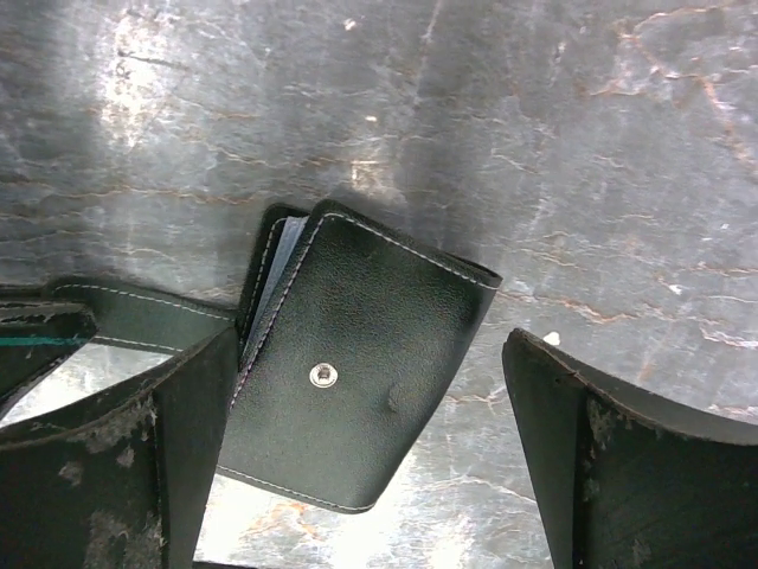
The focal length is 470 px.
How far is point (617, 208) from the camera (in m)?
0.169
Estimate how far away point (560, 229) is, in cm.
16.8
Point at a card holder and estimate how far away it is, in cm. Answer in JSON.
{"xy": [361, 317], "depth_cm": 14.2}
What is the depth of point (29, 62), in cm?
11.9
